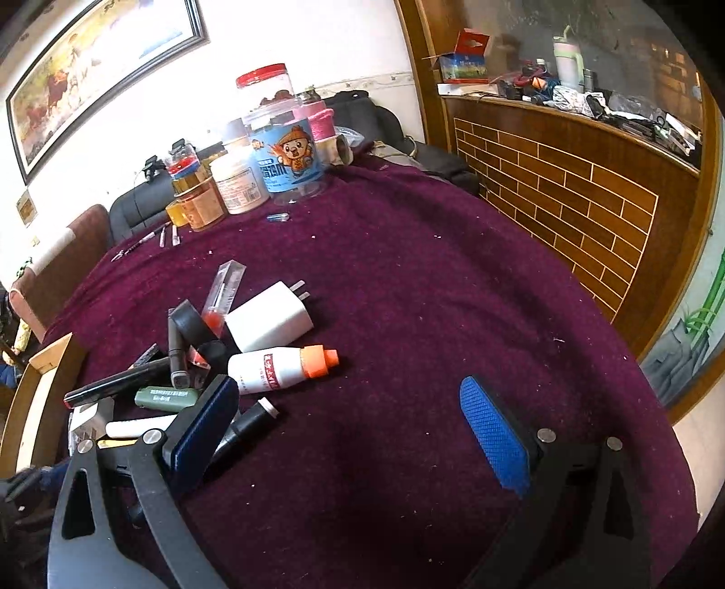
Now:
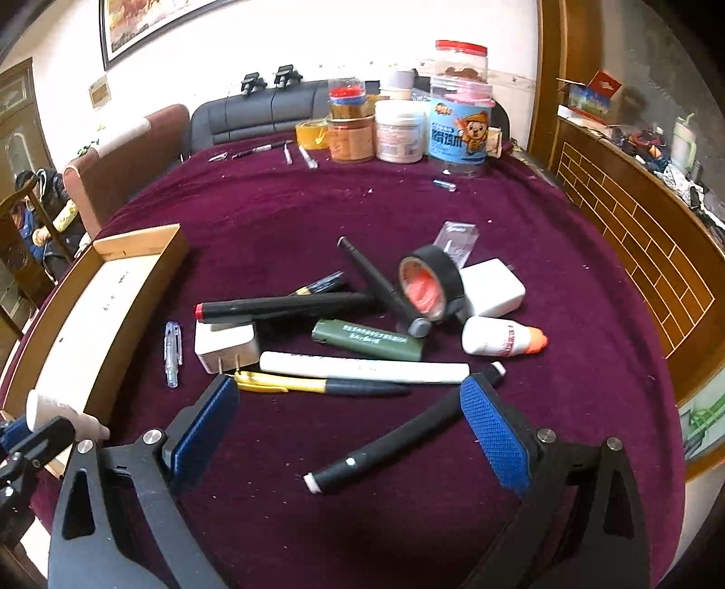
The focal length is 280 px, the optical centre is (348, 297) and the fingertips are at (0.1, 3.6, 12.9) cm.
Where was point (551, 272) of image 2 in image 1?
[381, 264]
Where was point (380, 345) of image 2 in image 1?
[170, 401]
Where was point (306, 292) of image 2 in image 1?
[132, 367]
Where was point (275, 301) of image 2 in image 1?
[108, 382]
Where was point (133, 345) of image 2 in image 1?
[57, 437]
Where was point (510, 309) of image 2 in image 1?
[302, 330]
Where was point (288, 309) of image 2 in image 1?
[117, 385]
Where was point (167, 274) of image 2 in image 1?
[70, 377]
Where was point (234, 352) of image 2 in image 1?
[89, 426]
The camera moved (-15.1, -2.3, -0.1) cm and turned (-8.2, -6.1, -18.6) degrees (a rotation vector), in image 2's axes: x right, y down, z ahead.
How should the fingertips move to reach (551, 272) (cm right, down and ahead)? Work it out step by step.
Same point in image 1: (381, 264)
Lens distortion: too large to triangulate
Depth by eye ≈ 24.4 cm
Right of the camera ≈ 22.1 cm
Down from the camera ≈ -2.7 cm
From the fingertips = (right, down, depth) - fingertips = (22.1, -2.7, 24.4) - (0.1, 3.6, 12.9) = (22.0, -6.3, 11.5) cm
Between the fingers? no
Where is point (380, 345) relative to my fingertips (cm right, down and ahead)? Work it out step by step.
Same point in image 1: (170, 401)
Lens distortion: too large to triangulate
Depth by eye ≈ 19.0 cm
Right of the camera = (x - centre x) × depth / focal length = (380 - 348) × 19.0 / 280 = 2.2 cm
Down from the camera = (y - centre y) × depth / focal length = (345 - 297) × 19.0 / 280 = 3.3 cm
From the fingertips = (right, down, depth) - fingertips = (2.2, 3.3, 19.0) - (0.1, 3.6, 12.9) = (2.1, -0.3, 6.1) cm
Between the fingers? no
